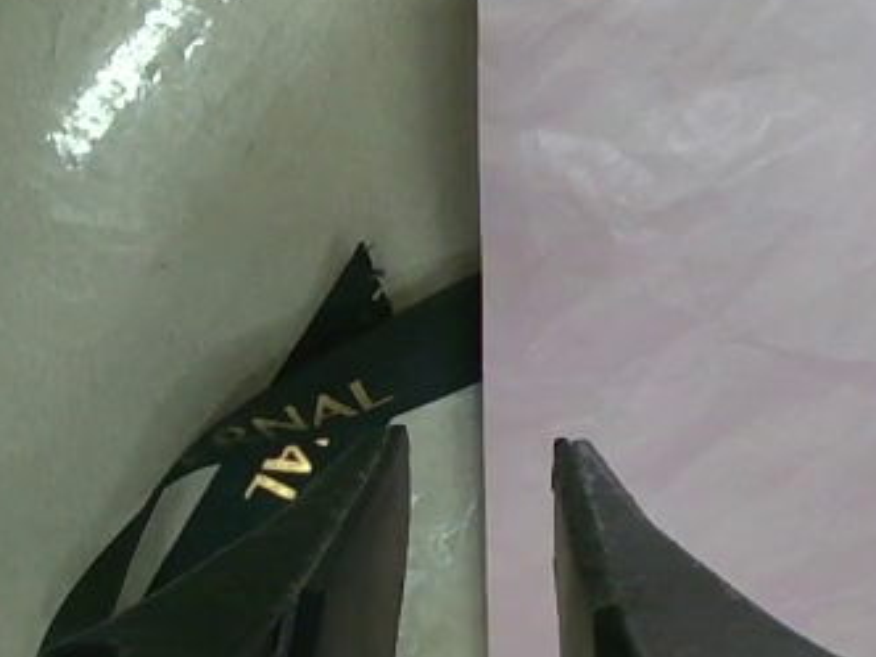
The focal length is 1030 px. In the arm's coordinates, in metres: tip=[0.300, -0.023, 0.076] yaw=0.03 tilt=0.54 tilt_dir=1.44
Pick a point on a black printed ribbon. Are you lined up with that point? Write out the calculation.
Black printed ribbon: pixel (370, 362)
Going straight down, the gripper lands at: (464, 321)
Offset right in the image ≈ -0.018 m
Offset up in the image ≈ -0.006 m
Image right, in the arm's axes = (cos(yaw), sin(yaw)) = (cos(0.03), sin(0.03)) = (1.000, 0.030)
Image up, in the arm's axes = (-sin(yaw), cos(yaw)) = (-0.030, 1.000)
Move = offset right × image right + offset up × image up = -0.018 × (1.000, 0.030) + (-0.006) × (-0.030, 1.000) = (-0.018, -0.007) m
Target = tip + move = (0.300, -0.023) + (-0.018, -0.007) = (0.282, -0.030) m
Distance to move = √((-0.018)² + (-0.007)²) = 0.019 m
Lined up (within 0.02 m)? 0.019 < 0.02, so yes
